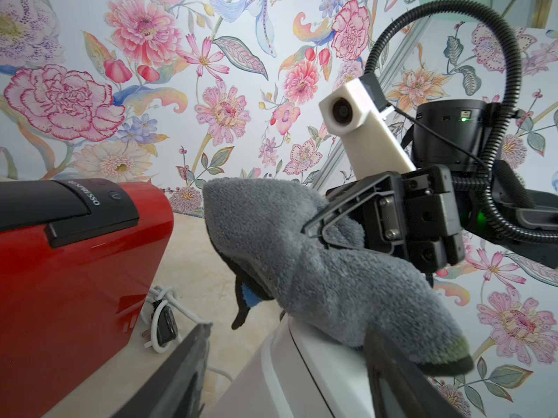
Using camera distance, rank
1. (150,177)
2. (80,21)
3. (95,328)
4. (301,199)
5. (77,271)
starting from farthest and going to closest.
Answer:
(150,177) > (80,21) > (95,328) > (77,271) > (301,199)

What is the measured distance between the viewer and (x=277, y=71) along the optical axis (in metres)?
0.639

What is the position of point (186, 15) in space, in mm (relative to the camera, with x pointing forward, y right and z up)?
(470, -185, 364)

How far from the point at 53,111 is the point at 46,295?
0.428 m

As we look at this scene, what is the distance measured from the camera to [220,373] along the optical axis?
1.180 ft

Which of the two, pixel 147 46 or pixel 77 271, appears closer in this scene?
pixel 77 271

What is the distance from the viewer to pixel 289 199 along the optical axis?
132 millimetres

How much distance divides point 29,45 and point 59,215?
40.9 centimetres

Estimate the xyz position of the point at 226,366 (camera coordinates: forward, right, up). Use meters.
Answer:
(0.377, -0.082, -0.231)

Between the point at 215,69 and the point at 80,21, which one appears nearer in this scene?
the point at 80,21

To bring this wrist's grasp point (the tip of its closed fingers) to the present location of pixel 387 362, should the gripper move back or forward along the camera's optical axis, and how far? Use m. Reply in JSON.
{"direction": "back", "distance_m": 0.022}

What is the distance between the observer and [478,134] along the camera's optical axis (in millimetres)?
192

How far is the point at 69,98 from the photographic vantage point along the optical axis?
445 millimetres

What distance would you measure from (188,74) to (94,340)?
493mm

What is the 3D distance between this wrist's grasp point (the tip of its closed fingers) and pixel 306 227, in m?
0.052

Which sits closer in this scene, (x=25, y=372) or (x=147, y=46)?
(x=25, y=372)

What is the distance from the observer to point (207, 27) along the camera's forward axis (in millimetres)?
499

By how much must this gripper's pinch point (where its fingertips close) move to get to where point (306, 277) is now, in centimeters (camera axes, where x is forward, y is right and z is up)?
(2.2, 1.0, 1.6)

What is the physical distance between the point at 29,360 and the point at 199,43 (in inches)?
21.48

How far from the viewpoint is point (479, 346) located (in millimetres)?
583

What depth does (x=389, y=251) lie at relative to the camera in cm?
14.8

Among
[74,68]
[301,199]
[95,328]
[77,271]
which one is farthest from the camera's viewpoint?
[74,68]

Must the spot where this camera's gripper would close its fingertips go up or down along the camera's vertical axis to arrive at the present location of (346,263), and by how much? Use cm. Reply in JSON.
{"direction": "up", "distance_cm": 2.2}

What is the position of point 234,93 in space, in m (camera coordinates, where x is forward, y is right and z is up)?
(0.606, -0.113, 0.280)

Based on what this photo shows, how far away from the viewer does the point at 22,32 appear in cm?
37.6

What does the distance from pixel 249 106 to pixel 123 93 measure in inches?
11.41

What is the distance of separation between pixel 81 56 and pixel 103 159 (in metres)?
0.186
